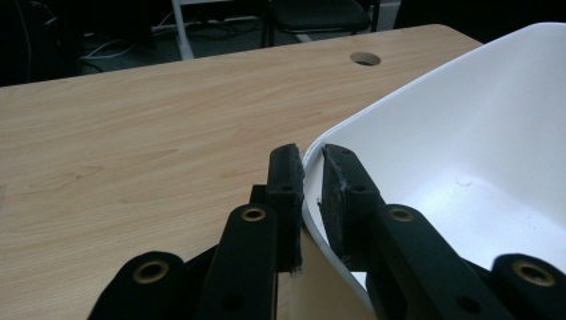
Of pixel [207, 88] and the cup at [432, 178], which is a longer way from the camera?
Not in frame.
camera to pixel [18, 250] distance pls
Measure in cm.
22.4 cm.
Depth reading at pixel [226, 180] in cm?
28.1 cm.
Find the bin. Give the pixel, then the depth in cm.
[467, 134], 25.0 cm
